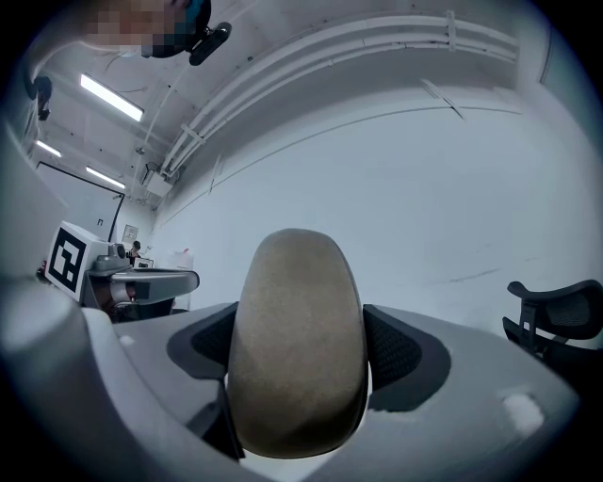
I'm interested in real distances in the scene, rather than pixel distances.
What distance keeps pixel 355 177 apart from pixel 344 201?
160mm

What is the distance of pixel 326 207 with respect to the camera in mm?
746

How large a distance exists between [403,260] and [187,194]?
2727 millimetres

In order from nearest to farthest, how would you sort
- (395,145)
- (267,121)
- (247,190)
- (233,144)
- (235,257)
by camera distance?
(395,145) < (235,257) < (247,190) < (267,121) < (233,144)

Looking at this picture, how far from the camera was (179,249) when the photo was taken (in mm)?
1487

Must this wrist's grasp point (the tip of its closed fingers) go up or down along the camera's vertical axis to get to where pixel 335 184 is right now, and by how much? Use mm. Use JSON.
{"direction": "up", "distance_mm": 345}

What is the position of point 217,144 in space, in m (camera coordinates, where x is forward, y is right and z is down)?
(1.889, -1.410, -1.530)

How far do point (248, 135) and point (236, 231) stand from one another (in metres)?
1.275

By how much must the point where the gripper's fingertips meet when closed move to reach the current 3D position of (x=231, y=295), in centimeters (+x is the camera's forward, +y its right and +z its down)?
(77.2, -48.4, 34.4)

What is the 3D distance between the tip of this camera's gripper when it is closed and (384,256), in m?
0.583

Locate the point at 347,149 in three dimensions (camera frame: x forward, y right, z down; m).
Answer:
(0.784, 0.275, -0.550)

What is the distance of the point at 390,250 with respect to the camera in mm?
558

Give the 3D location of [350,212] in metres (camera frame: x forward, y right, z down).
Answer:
(0.683, 0.234, -0.125)

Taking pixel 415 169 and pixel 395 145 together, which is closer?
pixel 415 169

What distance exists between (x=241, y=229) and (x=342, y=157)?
0.840 metres

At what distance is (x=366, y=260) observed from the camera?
59.6 centimetres

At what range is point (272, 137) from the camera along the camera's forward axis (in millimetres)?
1177

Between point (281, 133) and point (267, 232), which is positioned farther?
point (281, 133)

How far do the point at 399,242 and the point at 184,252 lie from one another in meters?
1.766

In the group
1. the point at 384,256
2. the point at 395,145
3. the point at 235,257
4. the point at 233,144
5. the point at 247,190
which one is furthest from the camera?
the point at 233,144

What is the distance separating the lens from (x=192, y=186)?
1.832m

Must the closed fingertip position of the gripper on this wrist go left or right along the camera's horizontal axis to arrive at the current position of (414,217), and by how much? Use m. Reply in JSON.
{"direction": "right", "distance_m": 0.505}

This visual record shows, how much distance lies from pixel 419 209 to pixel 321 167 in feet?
1.954

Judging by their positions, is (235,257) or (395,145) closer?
(395,145)

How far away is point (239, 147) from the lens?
1.429m

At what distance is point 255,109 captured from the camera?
65.50 inches

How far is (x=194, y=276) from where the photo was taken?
0.146 m
